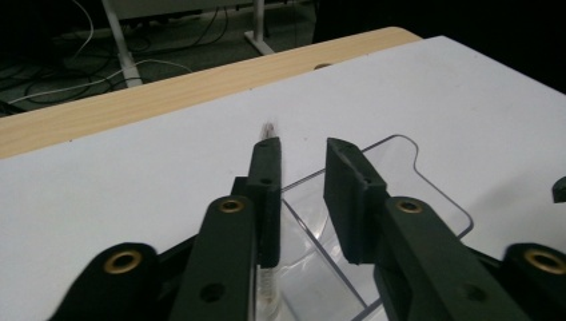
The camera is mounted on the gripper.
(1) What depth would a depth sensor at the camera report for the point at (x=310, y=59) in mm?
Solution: 459
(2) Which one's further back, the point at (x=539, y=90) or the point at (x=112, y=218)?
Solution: point at (x=539, y=90)
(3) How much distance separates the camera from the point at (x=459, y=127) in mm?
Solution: 346
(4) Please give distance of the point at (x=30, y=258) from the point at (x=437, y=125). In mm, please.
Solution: 406
